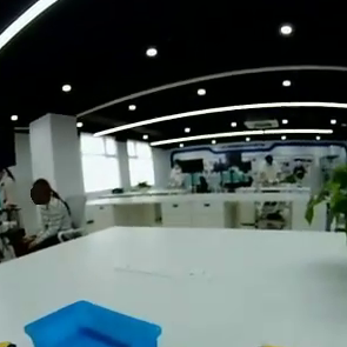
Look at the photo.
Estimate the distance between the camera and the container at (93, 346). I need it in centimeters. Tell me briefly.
29cm or so.
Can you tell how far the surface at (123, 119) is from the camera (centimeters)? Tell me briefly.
Depth: 552cm.
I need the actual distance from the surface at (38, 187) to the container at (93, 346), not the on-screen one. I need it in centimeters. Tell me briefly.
Somewhere around 218cm.
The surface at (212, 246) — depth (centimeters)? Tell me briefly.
Estimated at 85cm.
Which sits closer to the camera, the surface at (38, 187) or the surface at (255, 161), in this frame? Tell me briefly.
the surface at (38, 187)
